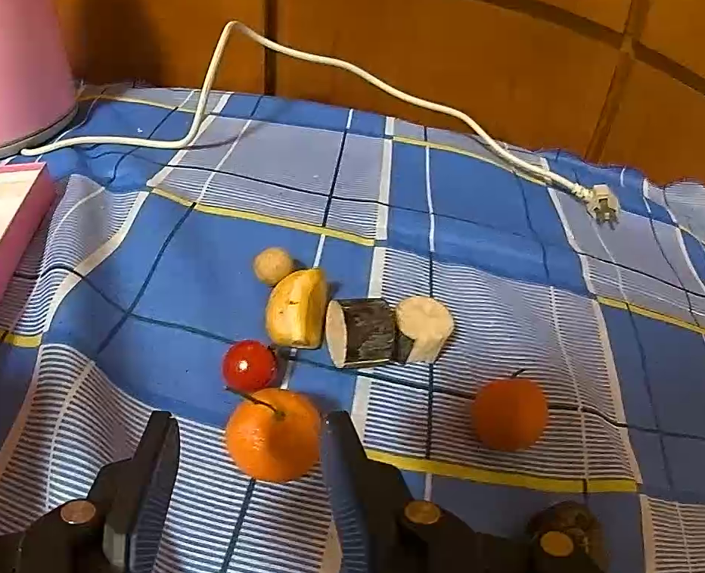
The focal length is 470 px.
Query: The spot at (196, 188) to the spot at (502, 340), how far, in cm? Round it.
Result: Approximately 24 centimetres.
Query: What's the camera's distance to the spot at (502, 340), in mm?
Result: 275 millimetres.
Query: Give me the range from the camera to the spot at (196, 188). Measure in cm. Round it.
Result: Estimated at 33 centimetres.
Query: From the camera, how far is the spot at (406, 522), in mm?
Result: Depth: 78 millimetres.
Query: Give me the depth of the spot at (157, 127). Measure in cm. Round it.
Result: It's 39 centimetres away.
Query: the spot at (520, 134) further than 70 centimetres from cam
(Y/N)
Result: N
